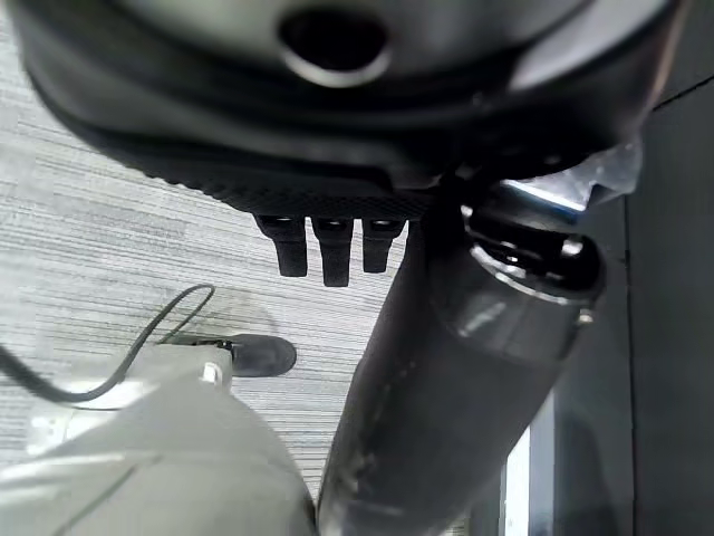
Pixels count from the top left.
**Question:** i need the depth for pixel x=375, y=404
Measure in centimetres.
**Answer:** The camera sees pixel x=375, y=404 at a depth of 7.1 cm.

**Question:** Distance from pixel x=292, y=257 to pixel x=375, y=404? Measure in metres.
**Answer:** The Euclidean distance from pixel x=375, y=404 to pixel x=292, y=257 measures 0.100 m.

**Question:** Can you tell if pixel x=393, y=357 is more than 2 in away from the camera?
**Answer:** Yes

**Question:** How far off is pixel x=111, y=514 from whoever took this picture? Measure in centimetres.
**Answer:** The z-distance from the camera to pixel x=111, y=514 is 9.3 cm.

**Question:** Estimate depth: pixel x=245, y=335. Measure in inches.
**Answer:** In camera coordinates, pixel x=245, y=335 has a depth of 20.9 in.

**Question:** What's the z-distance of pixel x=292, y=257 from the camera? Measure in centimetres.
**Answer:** The range from the camera to pixel x=292, y=257 is 15.6 cm.

